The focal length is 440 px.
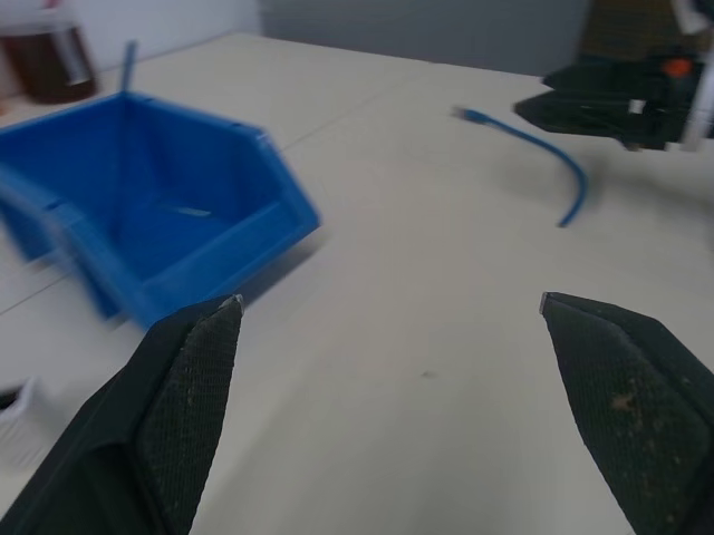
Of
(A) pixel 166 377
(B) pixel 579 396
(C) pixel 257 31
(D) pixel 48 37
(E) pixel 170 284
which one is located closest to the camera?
(A) pixel 166 377

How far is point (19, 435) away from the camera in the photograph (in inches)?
7.71

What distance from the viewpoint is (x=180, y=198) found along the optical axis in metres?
0.354

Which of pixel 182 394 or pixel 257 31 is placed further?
pixel 257 31

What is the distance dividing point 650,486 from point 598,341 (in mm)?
24

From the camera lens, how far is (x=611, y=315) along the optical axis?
79 mm

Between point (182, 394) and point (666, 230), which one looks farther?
point (666, 230)

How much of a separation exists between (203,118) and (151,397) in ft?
0.875

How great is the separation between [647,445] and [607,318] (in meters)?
0.022

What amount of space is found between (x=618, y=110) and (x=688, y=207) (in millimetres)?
99

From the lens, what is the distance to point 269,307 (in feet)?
0.861

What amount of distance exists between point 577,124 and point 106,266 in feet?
1.065

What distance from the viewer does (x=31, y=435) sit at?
0.196 meters

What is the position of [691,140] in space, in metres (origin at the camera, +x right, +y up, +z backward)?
(0.220, 0.085, -0.286)

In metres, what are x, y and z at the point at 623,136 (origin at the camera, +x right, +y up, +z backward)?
(0.190, 0.095, -0.310)

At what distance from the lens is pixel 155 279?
220 mm

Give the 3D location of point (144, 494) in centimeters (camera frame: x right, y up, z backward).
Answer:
(-2.9, -3.1, -6.0)

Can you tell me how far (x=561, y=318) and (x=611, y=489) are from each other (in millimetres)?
33

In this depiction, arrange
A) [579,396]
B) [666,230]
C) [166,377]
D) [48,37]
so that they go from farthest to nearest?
1. [48,37]
2. [666,230]
3. [579,396]
4. [166,377]

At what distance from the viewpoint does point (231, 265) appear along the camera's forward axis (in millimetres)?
245

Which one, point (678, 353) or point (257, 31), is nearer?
point (678, 353)

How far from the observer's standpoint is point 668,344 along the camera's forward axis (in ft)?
0.229

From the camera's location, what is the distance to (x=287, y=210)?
10.82 inches
